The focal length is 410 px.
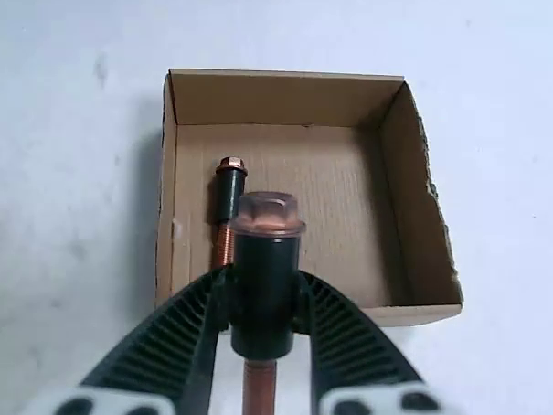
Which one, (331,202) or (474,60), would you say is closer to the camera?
(331,202)

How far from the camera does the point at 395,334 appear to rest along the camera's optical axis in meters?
0.24

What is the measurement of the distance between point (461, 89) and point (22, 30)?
329 mm

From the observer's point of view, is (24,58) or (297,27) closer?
(24,58)

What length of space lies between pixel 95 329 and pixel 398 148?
20.9 centimetres

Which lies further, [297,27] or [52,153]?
[297,27]

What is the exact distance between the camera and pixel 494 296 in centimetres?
25.7

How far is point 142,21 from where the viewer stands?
0.31 metres

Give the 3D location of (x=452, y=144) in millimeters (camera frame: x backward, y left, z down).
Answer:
(-299, -128, -45)

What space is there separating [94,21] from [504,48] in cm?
32.7

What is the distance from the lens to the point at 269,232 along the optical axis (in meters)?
0.12

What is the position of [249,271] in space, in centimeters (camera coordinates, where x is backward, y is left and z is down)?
(-11.7, 0.8, 1.8)

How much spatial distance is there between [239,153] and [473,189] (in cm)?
16.4

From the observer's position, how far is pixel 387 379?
0.270 feet

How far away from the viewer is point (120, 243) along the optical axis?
0.798 feet

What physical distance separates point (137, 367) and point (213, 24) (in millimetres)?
293

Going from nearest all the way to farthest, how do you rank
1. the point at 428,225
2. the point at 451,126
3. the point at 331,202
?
the point at 428,225, the point at 331,202, the point at 451,126

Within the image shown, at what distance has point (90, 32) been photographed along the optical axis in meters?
0.30

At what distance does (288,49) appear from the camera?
31.8cm

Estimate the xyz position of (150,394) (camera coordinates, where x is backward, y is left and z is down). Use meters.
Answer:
(-0.077, 0.023, 0.035)

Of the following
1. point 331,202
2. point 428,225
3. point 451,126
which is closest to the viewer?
point 428,225

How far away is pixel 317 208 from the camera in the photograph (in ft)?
0.87
